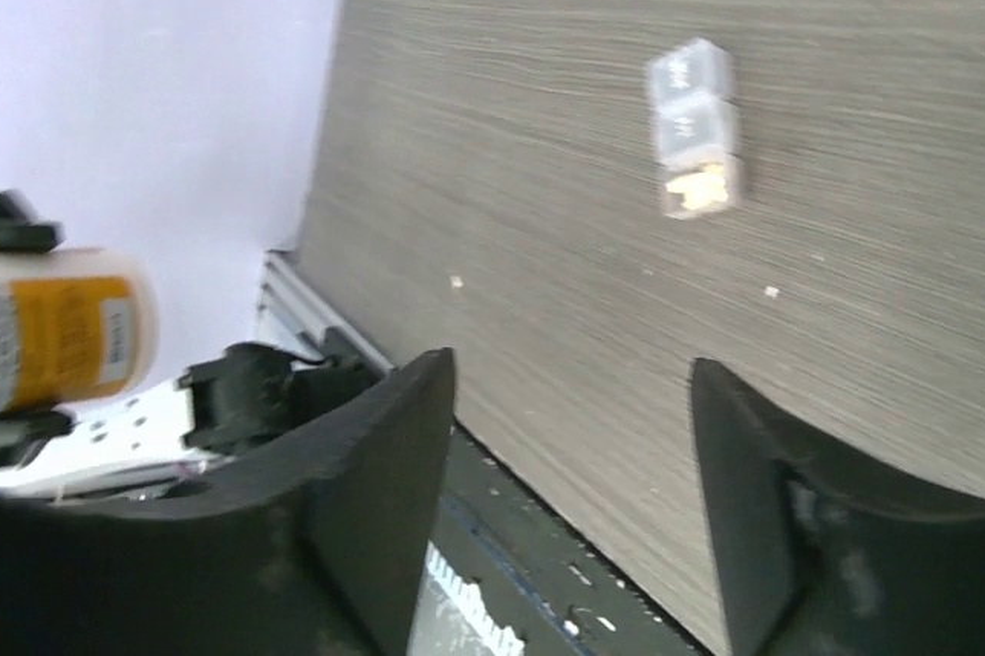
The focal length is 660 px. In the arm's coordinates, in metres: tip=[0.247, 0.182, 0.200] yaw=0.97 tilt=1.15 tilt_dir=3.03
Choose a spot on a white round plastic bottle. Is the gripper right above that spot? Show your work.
White round plastic bottle: pixel (43, 320)
Going straight down, the gripper lands at: (896, 348)
Offset right in the image ≈ -0.127 m
Offset up in the image ≈ 0.010 m
Image right, in the arm's axes = (cos(yaw), sin(yaw)) = (cos(0.97), sin(0.97)) = (0.565, 0.825)
Image up, in the arm's axes = (-sin(yaw), cos(yaw)) = (-0.825, 0.565)
Move = offset right * image right + offset up * image up = -0.127 * (0.565, 0.825) + 0.010 * (-0.825, 0.565) = (-0.080, -0.099) m
Goal = tip + move = (0.247, 0.182) + (-0.080, -0.099) = (0.167, 0.083) m
Length of the move = sqrt((-0.080)^2 + (-0.099)^2) = 0.127 m
Lined up (within 0.02 m)? 0.127 >= 0.02, so no
